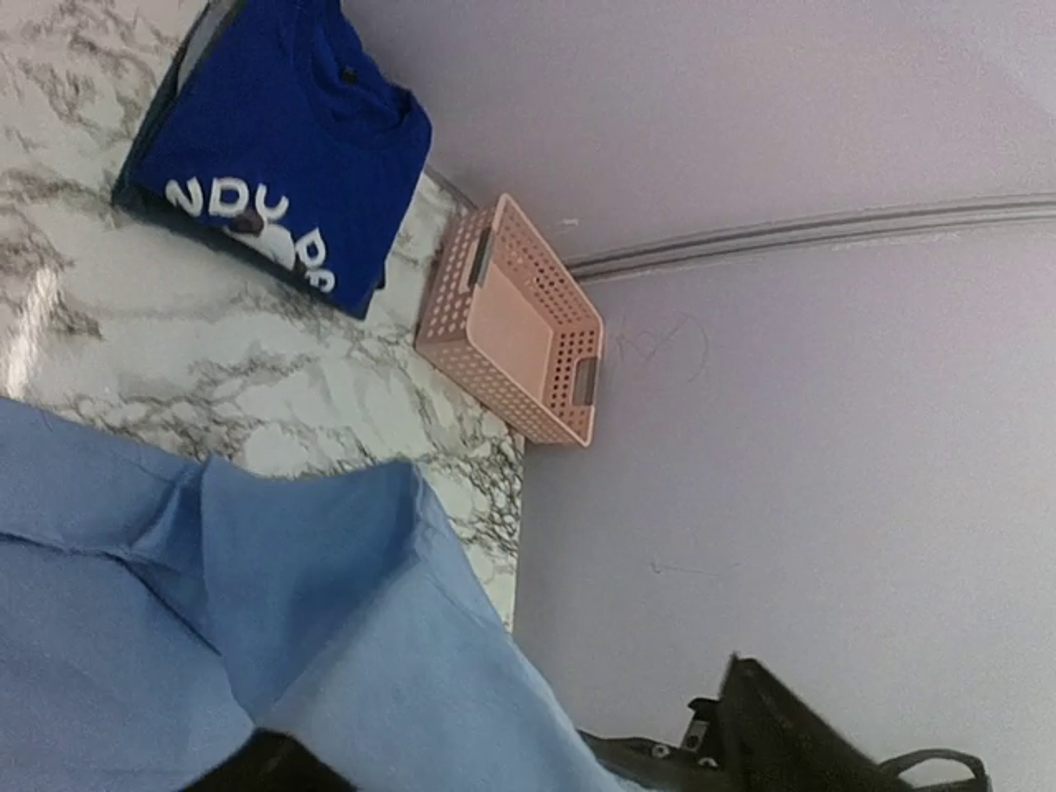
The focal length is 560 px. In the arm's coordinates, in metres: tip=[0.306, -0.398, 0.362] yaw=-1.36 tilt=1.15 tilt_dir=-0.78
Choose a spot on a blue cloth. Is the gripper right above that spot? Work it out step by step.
Blue cloth: pixel (192, 603)
Going straight down, the gripper lands at: (64, 525)
Error right in the image ≈ 0.091 m
Error up in the image ≈ -0.058 m
Image right, in the arm's axes = (cos(yaw), sin(yaw)) = (cos(-1.36), sin(-1.36)) = (0.209, -0.978)
Image up, in the arm's axes = (-sin(yaw), cos(yaw)) = (0.978, 0.209)
Move = error right × image right + error up × image up = 0.091 × (0.209, -0.978) + (-0.058) × (0.978, 0.209) = (-0.038, -0.101) m
New position = tip + move = (0.306, -0.398) + (-0.038, -0.101) = (0.268, -0.499) m
Length of the move = √((-0.038)² + (-0.101)²) = 0.108 m
Lined up (within 0.02 m)? 0.108 ≥ 0.02, so no
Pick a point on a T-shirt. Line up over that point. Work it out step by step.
T-shirt: pixel (287, 147)
Going straight down, the gripper lands at: (64, 525)
Error right in the image ≈ 0.121 m
Error up in the image ≈ 0.274 m
Image right, in the arm's axes = (cos(yaw), sin(yaw)) = (cos(-1.36), sin(-1.36)) = (0.209, -0.978)
Image up, in the arm's axes = (-sin(yaw), cos(yaw)) = (0.978, 0.209)
Move = error right × image right + error up × image up = 0.121 × (0.209, -0.978) + 0.274 × (0.978, 0.209) = (0.293, -0.061) m
New position = tip + move = (0.306, -0.398) + (0.293, -0.061) = (0.599, -0.459) m
Length of the move = √(0.293² + (-0.061)²) = 0.299 m
Lined up before moving (within 0.02 m)? 0.299 ≥ 0.02, so no
